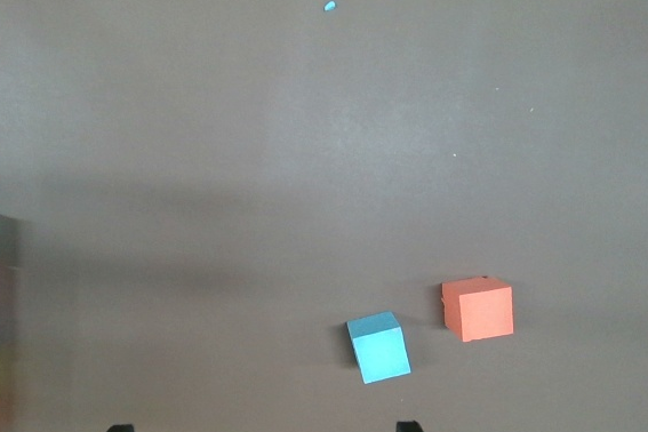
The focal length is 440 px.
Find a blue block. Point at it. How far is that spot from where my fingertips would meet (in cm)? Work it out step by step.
Where the fingertips would meet: at (267, 429), depth: about 16.4 cm
Blue block: at (378, 343), depth: about 52.1 cm
Ahead = object depth - fingertip depth = 52.1 - 16.4 = 35.7 cm
Right of the fingertips: about 10.8 cm
Down from the fingertips: about 2.9 cm
Straight-line distance = sqrt(ahead^2 + right^2 + down^2) = sqrt(35.7^2 + 10.8^2 + 2.9^2) = 37.4 cm
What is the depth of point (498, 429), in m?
0.616
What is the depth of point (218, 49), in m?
0.500
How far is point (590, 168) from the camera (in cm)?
53.8
